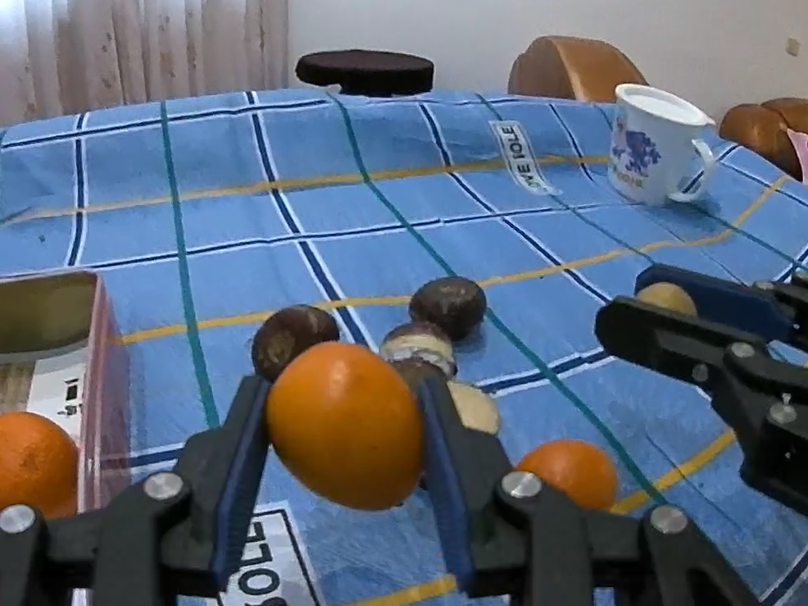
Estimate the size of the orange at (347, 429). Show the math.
Real span: about 3.3 cm
Endpoints: (298, 480), (401, 376)
Span in the image = sqrt((401 - 298)^2 + (480 - 376)^2) = 146 px
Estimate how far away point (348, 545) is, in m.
0.15
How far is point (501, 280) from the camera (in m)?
0.30
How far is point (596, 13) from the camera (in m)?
2.08
